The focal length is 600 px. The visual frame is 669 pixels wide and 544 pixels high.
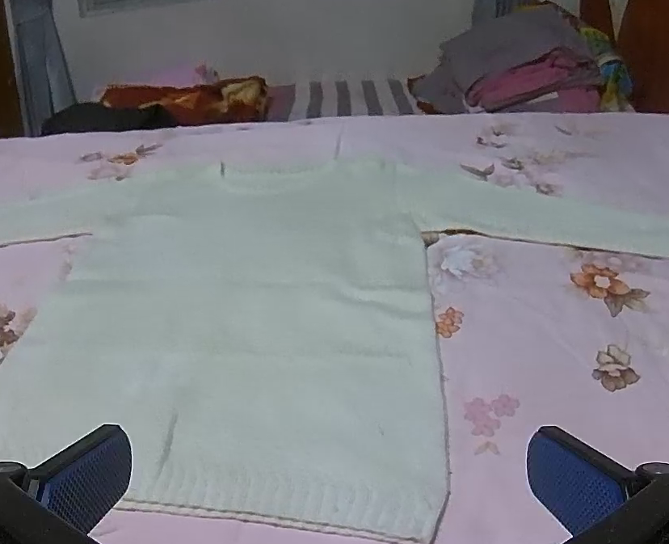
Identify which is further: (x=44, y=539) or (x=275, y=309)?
(x=275, y=309)

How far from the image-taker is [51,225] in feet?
2.102

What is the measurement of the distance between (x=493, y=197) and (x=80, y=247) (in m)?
0.458

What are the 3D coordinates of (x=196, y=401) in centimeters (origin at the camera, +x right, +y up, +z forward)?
(-9.4, -8.8, 39.4)

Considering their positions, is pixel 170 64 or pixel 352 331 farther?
pixel 170 64

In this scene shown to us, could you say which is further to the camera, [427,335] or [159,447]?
[427,335]

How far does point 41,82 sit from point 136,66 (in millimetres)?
368

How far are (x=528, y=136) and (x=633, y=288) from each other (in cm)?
40.8

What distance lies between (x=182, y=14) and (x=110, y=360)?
1.927 metres

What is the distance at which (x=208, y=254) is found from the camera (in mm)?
574

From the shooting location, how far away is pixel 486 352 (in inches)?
17.08

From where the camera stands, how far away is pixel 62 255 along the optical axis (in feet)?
1.921

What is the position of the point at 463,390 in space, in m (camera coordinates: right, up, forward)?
(0.089, -0.081, 0.401)

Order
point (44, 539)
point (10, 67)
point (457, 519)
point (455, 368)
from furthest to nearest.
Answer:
point (10, 67) → point (455, 368) → point (457, 519) → point (44, 539)

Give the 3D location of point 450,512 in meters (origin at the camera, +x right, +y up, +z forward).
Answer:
(0.065, -0.135, 0.314)

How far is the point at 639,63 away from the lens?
1.580 meters

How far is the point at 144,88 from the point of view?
1823 millimetres

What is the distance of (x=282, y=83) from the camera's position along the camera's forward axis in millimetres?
2159

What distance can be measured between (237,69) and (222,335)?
1.877 meters

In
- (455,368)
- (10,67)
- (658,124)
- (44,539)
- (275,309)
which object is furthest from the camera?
(10,67)

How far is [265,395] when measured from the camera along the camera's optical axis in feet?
1.309

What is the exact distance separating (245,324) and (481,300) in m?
0.196

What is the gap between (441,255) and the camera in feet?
1.837
